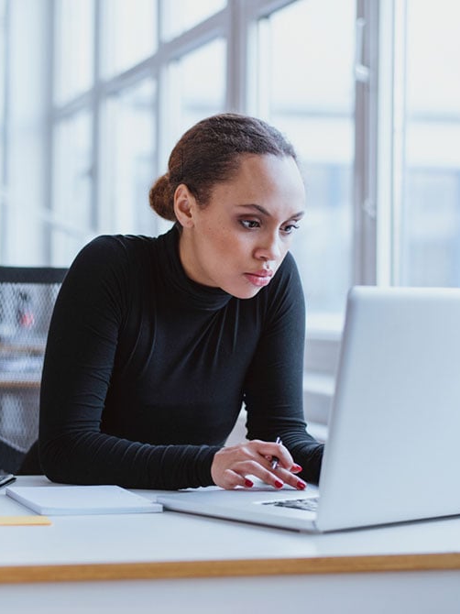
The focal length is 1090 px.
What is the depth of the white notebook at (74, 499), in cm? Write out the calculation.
Edge pixels: (14, 500), (156, 501)
Real size ≈ 17.6 cm
Size in the image = √((156 − 14)² + (501 − 500)²) = 142 px
Distance = focal length × real size / size in the image = 1090 × 17.6 / 142 = 135.1 cm
